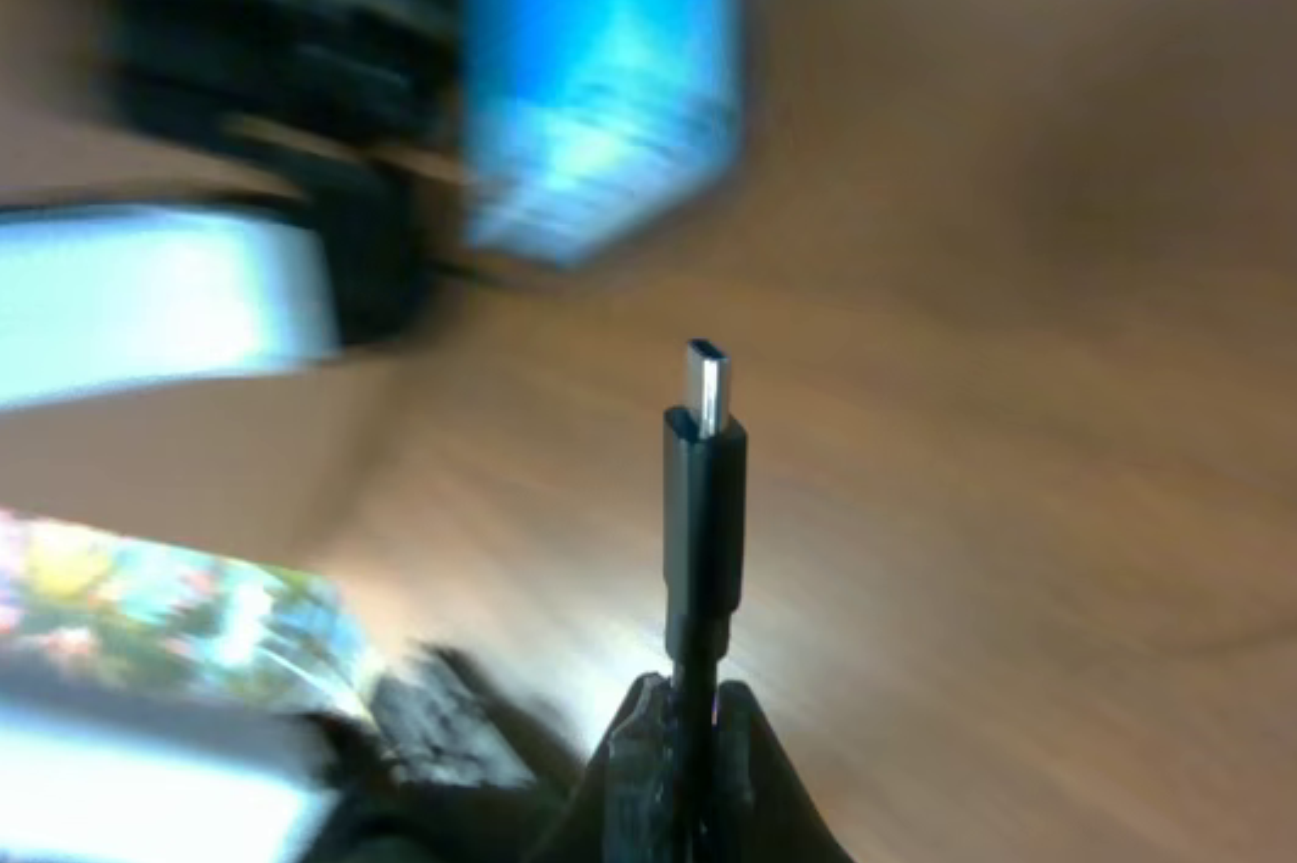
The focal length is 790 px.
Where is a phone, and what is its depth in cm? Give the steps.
Position in the image: (96, 296)
Edge pixels: (111, 204), (137, 385)
Apparent size = sqrt((137 - 111)^2 + (385 - 204)^2) = 183 px
Actual size: about 5.9 cm
Depth = focal length * actual size / apparent size = 790 * 5.9 / 183 = 25.5 cm
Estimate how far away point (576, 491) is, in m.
0.556
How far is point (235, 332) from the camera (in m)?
0.272
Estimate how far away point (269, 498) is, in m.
0.834
